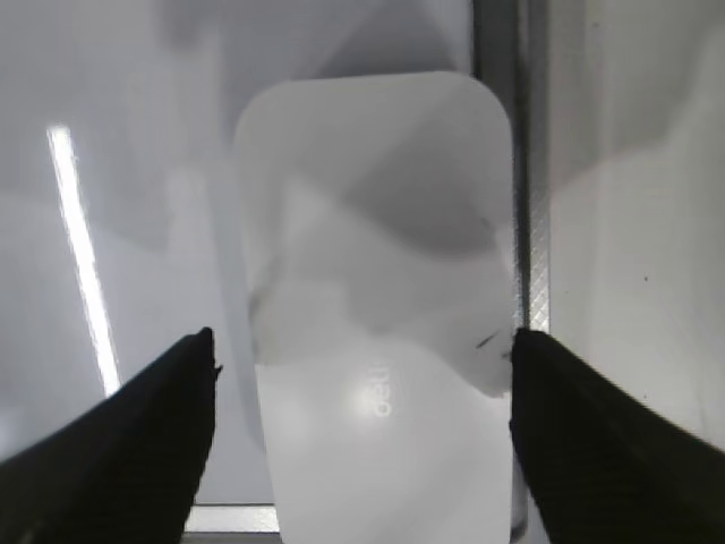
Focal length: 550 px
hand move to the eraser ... 0.5 centimeters to the right; 0.7 centimeters up; 1.4 centimeters forward.
